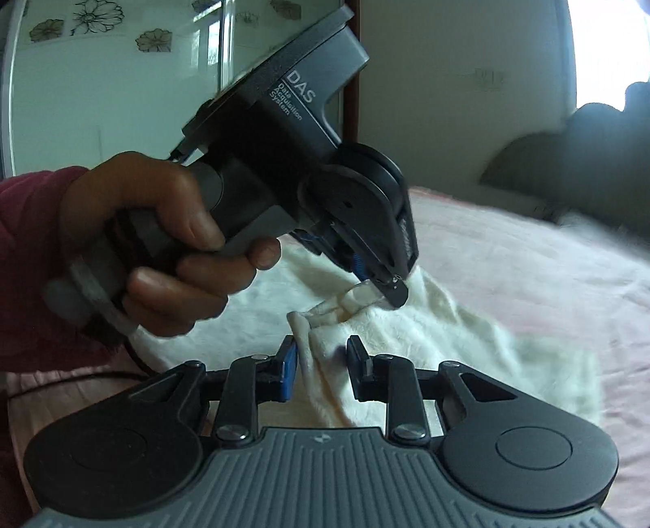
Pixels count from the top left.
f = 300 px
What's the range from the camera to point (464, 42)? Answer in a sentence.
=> It's 39.9 inches away.
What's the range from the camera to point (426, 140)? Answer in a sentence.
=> It's 53.2 inches away.
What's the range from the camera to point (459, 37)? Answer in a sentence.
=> It's 39.9 inches away.
